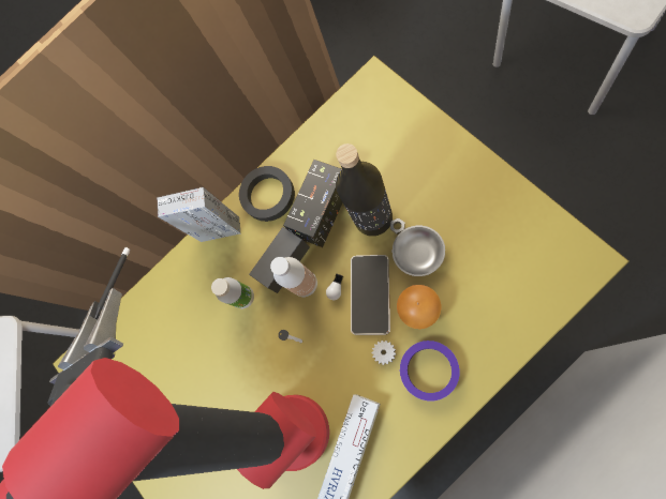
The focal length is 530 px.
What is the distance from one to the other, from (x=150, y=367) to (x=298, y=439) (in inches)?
16.05

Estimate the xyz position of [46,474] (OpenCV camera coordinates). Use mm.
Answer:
(-226, 179, 417)

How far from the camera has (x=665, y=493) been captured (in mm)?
550

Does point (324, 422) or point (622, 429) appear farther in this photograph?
point (324, 422)

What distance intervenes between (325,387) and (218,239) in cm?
37.0

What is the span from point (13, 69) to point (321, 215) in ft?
1.82

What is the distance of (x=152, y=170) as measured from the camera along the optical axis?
1228 mm

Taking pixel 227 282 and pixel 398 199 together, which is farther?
pixel 398 199

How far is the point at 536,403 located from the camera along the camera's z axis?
160.2 cm

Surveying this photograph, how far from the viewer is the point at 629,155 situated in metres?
1.78

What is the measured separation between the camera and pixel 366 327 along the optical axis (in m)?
0.97

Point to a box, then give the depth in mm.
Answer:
(278, 248), 982 mm

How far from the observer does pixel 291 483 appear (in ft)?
3.07

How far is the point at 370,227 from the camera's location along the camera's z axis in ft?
3.15

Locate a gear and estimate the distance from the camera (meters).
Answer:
[388, 352], 0.945 meters

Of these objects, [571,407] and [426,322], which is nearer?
[426,322]

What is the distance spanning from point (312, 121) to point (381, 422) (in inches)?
24.14

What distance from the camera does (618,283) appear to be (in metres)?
1.69

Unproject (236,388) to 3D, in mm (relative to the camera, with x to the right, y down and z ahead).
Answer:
(-183, 263, 997)
